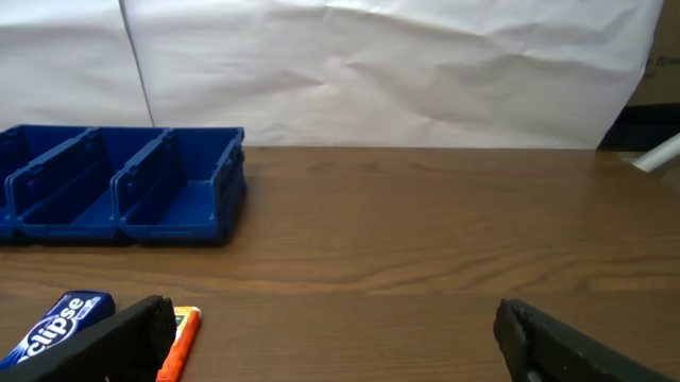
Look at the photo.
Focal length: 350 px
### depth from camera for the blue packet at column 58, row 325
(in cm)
about 25 cm

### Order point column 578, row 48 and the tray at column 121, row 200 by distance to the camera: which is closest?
the tray at column 121, row 200

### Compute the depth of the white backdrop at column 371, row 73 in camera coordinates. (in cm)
about 54 cm

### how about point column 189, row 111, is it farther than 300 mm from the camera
yes

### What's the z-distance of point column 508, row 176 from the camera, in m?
about 0.53 m

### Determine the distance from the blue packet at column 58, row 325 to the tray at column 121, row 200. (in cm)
about 13 cm

